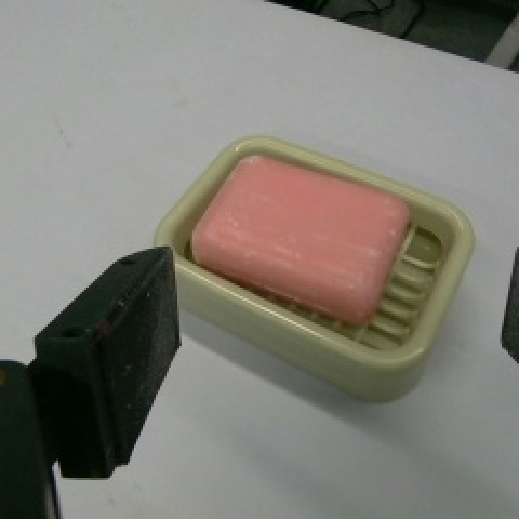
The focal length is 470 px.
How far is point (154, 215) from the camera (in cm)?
24.5
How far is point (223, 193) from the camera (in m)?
0.192
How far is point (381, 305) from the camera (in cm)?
19.1
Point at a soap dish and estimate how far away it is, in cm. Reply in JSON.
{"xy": [368, 357], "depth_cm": 16.7}
